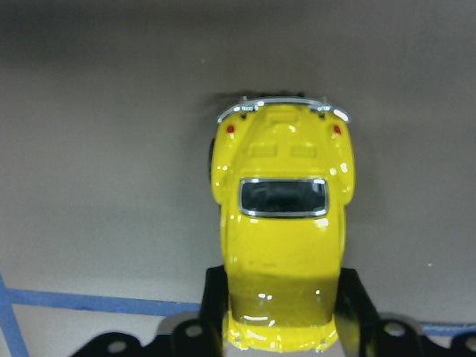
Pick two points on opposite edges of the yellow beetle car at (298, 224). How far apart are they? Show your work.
Real size ≈ 4.0 cm
Edge pixels: (221, 224), (344, 224)
Size in the image = 344 - 221 = 123 px
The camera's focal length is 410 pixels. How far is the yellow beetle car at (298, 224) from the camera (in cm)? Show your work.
Distance from the camera = focal length * real size / size in the image = 410 * 4.0 / 123 = 13.3 cm
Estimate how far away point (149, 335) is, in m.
0.201
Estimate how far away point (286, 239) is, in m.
0.128
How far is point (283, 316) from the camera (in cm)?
12.3
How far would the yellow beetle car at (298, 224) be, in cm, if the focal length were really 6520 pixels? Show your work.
Distance from the camera = focal length * real size / size in the image = 6520 * 4.0 / 123 = 212.0 cm
